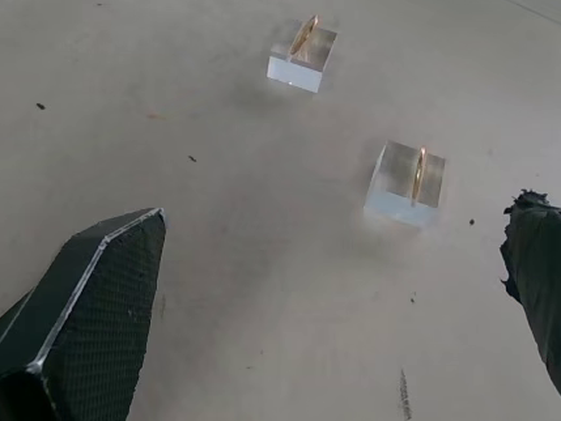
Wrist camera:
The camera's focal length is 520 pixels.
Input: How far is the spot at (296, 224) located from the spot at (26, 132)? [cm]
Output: 11.5 cm
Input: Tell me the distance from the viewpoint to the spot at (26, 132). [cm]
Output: 20.6 cm
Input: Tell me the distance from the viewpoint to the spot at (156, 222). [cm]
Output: 9.8 cm
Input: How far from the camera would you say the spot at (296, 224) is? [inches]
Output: 8.1 in
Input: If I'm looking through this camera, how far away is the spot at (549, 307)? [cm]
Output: 8.5 cm
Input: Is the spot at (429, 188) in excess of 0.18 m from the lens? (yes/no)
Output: yes
